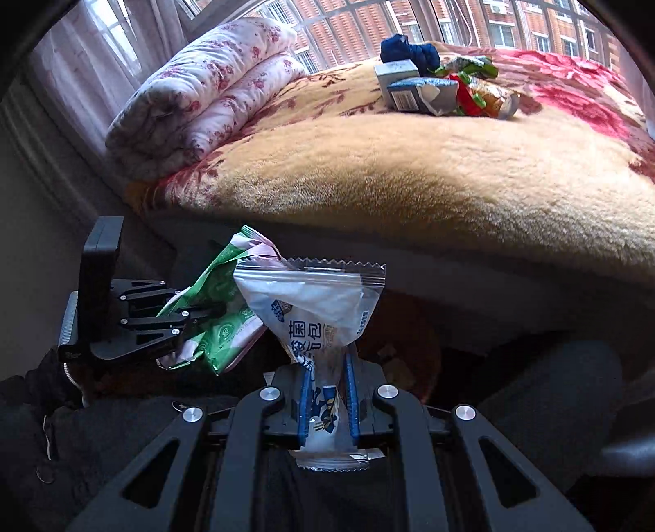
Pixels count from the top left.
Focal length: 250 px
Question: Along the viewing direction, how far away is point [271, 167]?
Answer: 28.7 centimetres

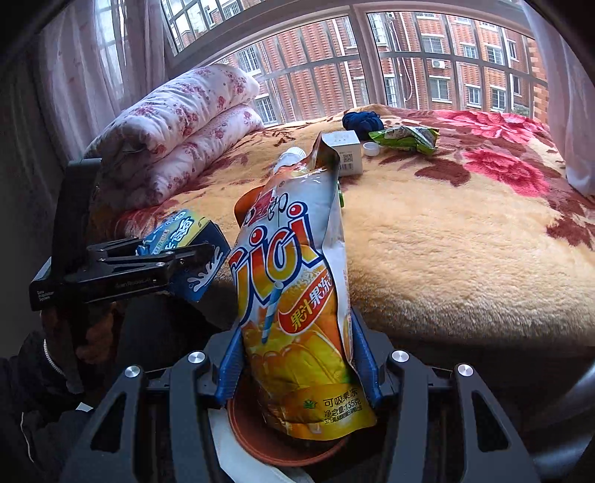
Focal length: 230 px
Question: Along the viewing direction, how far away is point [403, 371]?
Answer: 6.8 centimetres

